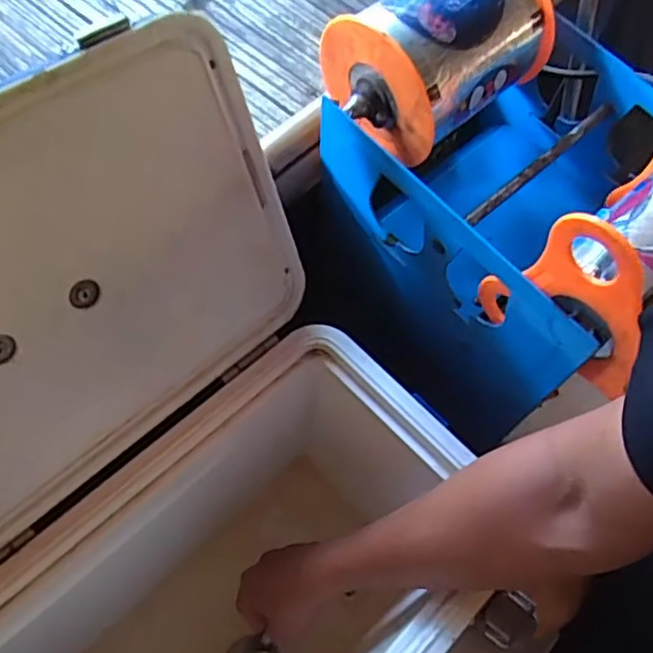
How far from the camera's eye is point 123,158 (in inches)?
16.22

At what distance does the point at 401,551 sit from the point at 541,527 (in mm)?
110

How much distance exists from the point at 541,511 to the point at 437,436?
0.15 meters

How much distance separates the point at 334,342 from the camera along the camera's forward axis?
54.7cm

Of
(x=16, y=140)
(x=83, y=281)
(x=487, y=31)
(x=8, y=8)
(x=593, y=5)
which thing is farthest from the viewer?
(x=8, y=8)

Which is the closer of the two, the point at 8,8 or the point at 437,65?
the point at 437,65

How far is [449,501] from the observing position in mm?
420

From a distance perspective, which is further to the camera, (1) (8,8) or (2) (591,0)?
(1) (8,8)

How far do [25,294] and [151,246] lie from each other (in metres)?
0.08

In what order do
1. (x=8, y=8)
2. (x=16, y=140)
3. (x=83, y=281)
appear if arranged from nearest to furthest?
(x=16, y=140), (x=83, y=281), (x=8, y=8)

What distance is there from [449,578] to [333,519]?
1.084ft

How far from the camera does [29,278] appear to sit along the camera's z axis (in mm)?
394

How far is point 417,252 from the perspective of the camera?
507 mm

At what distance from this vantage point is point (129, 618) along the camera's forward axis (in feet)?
2.20

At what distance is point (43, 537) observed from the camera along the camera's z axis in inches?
18.31

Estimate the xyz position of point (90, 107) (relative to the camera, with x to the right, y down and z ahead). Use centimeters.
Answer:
(-13.5, -12.7, 38.5)

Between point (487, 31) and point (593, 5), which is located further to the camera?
point (593, 5)

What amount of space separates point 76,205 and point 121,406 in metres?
0.14

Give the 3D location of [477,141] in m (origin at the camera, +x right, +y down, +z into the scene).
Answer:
(0.148, -0.179, 0.623)

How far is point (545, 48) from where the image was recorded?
1.660ft

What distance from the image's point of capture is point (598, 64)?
51.4 centimetres

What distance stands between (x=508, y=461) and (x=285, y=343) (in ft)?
0.72

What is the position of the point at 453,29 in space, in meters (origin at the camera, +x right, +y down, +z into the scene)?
(0.089, -0.205, 0.446)
